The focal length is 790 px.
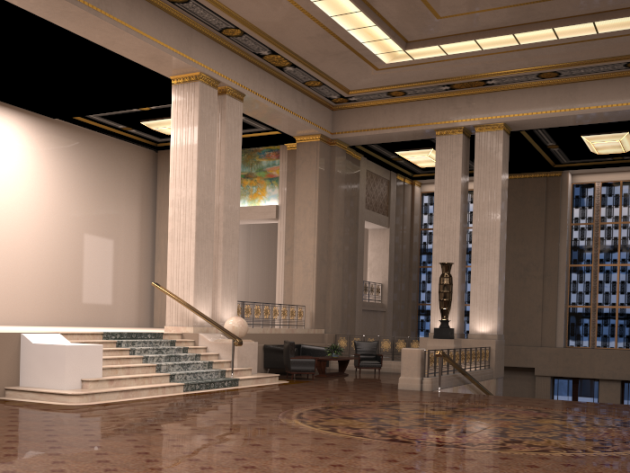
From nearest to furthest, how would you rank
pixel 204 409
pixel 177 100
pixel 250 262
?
pixel 204 409 → pixel 177 100 → pixel 250 262

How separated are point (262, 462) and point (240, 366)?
29.8 feet

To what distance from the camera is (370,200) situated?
25322 millimetres

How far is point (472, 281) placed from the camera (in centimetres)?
2035

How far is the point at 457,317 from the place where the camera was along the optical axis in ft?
67.2

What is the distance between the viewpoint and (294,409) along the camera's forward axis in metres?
11.1

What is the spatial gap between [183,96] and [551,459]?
11.8 metres

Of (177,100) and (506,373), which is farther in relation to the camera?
(506,373)

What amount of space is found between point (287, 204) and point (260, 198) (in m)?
0.96

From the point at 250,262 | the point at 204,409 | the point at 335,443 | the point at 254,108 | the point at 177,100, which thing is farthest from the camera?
the point at 250,262

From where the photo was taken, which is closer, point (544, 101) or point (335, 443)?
point (335, 443)

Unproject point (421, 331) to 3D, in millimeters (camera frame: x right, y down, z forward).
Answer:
(3795, 3402, 28405)

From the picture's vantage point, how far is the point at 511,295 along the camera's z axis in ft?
87.0

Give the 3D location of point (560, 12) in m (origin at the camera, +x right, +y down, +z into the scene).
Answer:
(4.76, -4.31, 16.36)

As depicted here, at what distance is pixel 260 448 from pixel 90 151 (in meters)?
16.0

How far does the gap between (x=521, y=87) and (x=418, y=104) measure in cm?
262

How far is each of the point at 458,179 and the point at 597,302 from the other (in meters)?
8.27

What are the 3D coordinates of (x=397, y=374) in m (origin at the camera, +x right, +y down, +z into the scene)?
(2.11, 3.51, 20.05)

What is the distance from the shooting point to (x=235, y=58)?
58.7ft

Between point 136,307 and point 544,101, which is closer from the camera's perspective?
point 544,101

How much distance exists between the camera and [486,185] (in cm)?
2049

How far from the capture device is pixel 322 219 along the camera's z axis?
864 inches

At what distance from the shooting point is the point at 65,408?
10.2 meters
